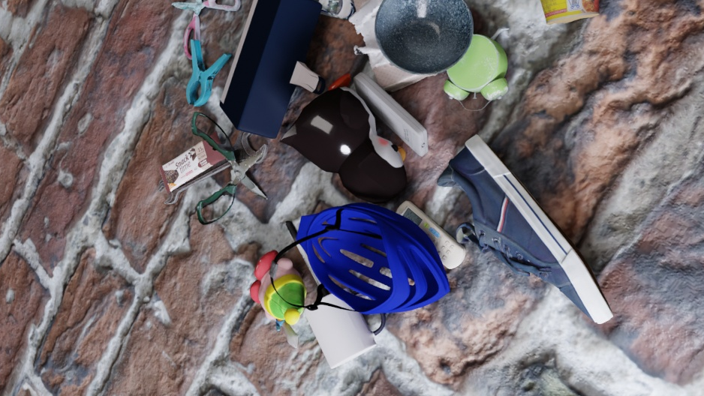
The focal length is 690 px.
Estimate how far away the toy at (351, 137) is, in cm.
103.1
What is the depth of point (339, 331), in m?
1.025
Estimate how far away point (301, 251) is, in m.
1.134
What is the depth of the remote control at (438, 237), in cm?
102.5
